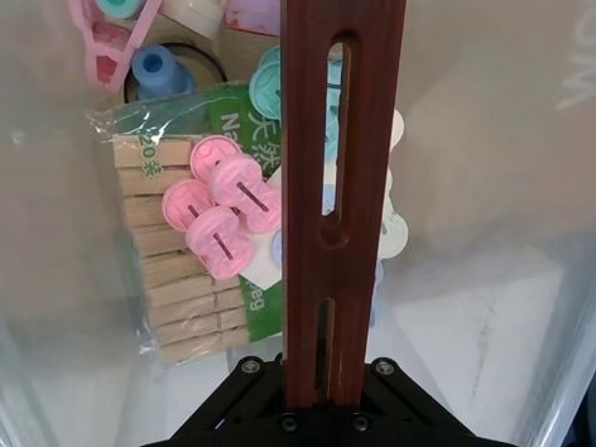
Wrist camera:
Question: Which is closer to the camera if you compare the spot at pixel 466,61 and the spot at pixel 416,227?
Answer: The spot at pixel 466,61.

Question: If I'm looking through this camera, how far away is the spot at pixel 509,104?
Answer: Around 38.1 cm.

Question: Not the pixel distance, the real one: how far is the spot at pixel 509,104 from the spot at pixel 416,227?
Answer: Around 11.6 cm.

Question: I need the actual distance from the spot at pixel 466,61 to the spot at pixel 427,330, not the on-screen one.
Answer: Around 21.6 cm.

